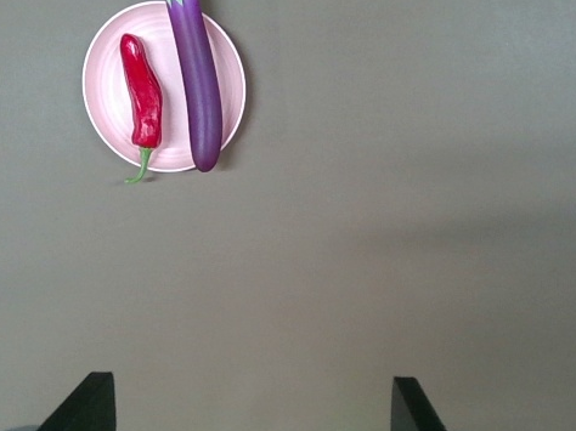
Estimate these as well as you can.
Operator: nearer the camera? the spot at (174, 259) or the eggplant at (195, 63)
Robot: The eggplant at (195, 63) is nearer the lens.
Operator: the depth at the chili at (144, 94), in centimetres?
Robot: Around 55.0 centimeters.
Operator: What's the distance from my viewpoint to the spot at (102, 363), in centimetres?
Robot: 67.5 centimeters or so.
Operator: What's the camera's distance to the pink plate at (109, 112), in centimetres?
Robot: That's 58.7 centimeters.
Operator: Kindly provide the distance between the eggplant at (195, 63) and the spot at (231, 182). In centimetres, please.
Robot: Approximately 15.7 centimeters.
